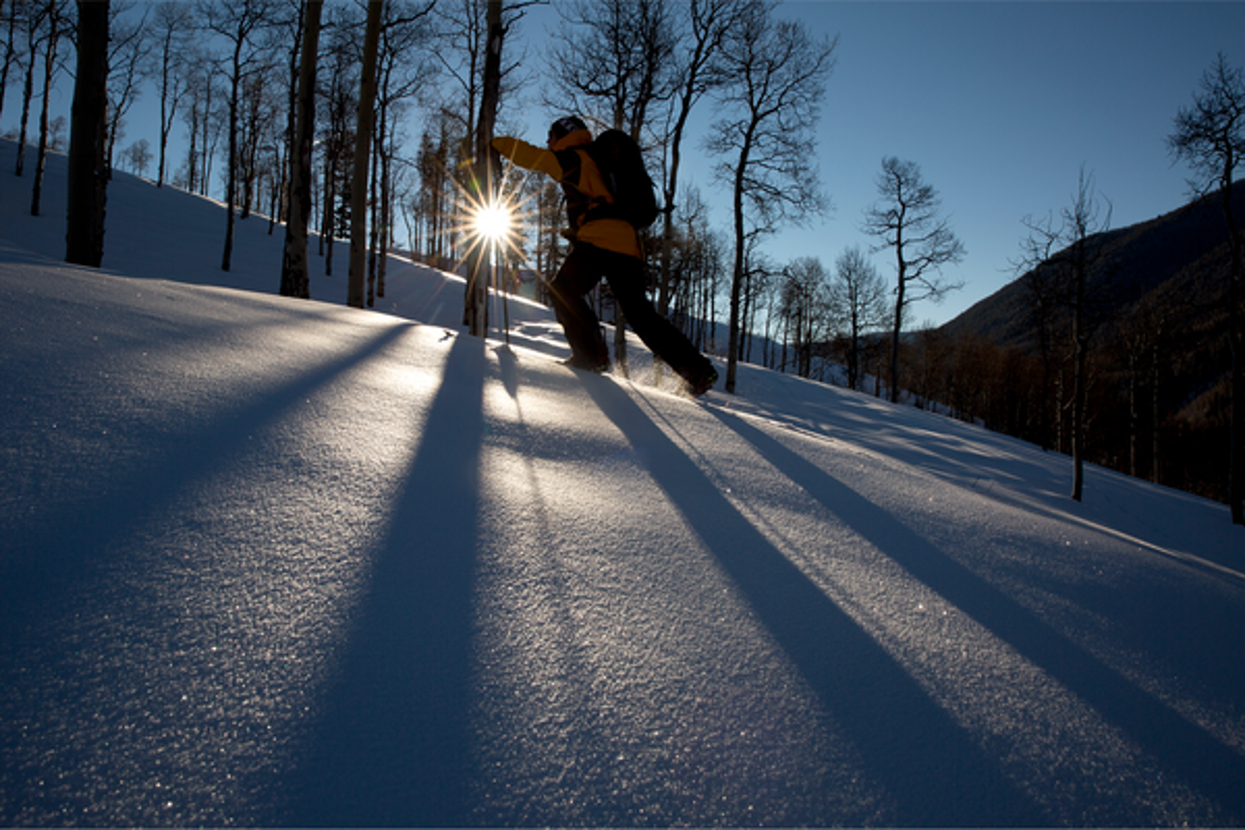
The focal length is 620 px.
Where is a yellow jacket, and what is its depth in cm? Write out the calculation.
Position in the image: (575, 189)
Opposite edges: (509, 137), (638, 256)
Size in the image = sqrt((638 - 509)^2 + (256 - 137)^2) = 176 px
Actual size ≈ 93.8 cm
Distance from the camera = focal length * actual size / size in the image = 620 * 93.8 / 176 = 330.4 cm
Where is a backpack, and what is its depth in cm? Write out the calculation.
Position in the image: (623, 181)
Opposite edges: (606, 131), (640, 229)
Size in the image = sqrt((640 - 606)^2 + (229 - 131)^2) = 104 px
Actual size ≈ 55.6 cm
Distance from the camera = focal length * actual size / size in the image = 620 * 55.6 / 104 = 331.5 cm
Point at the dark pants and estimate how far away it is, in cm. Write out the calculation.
Position in the image: (627, 299)
Opposite edges: (559, 268), (706, 374)
Size in the image = sqrt((706 - 559)^2 + (374 - 268)^2) = 181 px
Actual size ≈ 104.2 cm
Distance from the camera = focal length * actual size / size in the image = 620 * 104.2 / 181 = 356.9 cm
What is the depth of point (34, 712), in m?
1.14
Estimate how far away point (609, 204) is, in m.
3.36
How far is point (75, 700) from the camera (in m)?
1.17
